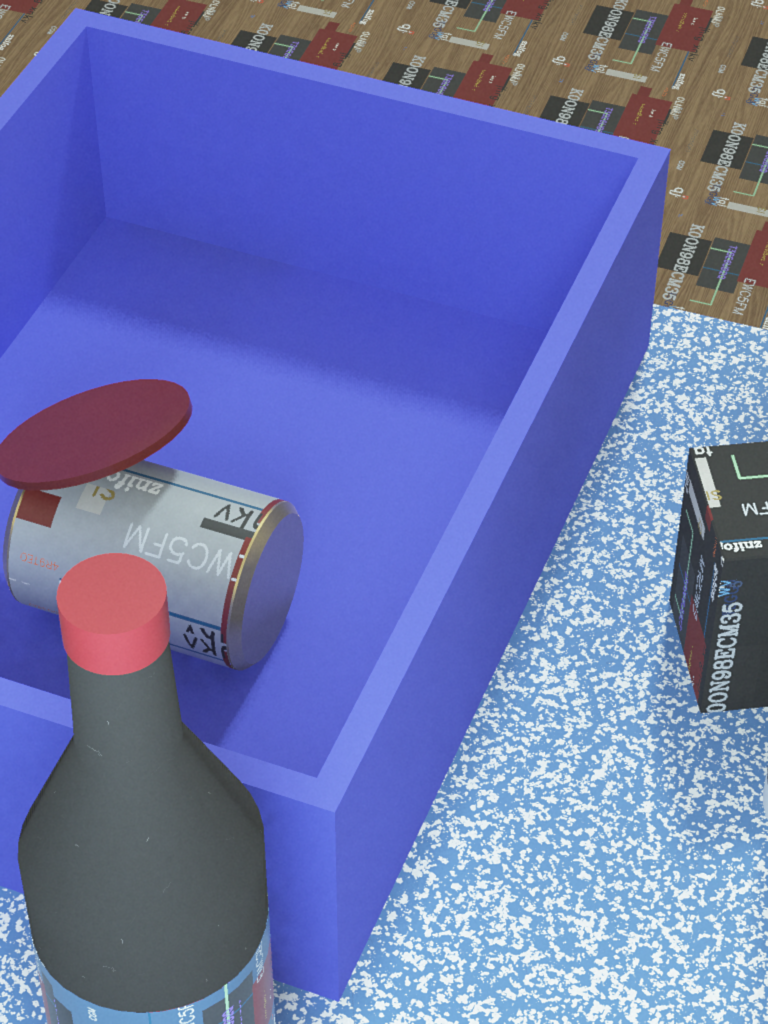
Q: Camera distance of the bottle located at (x=141, y=832)? Tell me briefly.
A: Roughly 69.8 centimetres from the viewpoint.
Q: From this vantage point, how far off is the can located at (x=186, y=535)? Answer in a sentence.
A: The camera is 98.3 centimetres from the can located at (x=186, y=535).
Q: Is the spot at pixel (x=355, y=63) more remote from the camera than the coaster located at (x=94, y=434)? Reply YES or NO.
A: YES
Q: Can you tell if the spot at pixel (x=733, y=46) is more than 400 centimetres away from the camera? Reply YES or NO.
A: NO
Q: How far off is the spot at pixel (x=598, y=128) from whoever took this picture? Answer in a sentence.
A: It's 254.7 centimetres away.
Q: Find the depth of the spot at pixel (x=596, y=133). Answer in a sentence.
A: Its depth is about 109.5 centimetres.
Q: What is the direct line distance between the bottle located at (x=141, y=832) and the can located at (x=186, y=535)? Tell me briefly.
A: ~29.7 centimetres
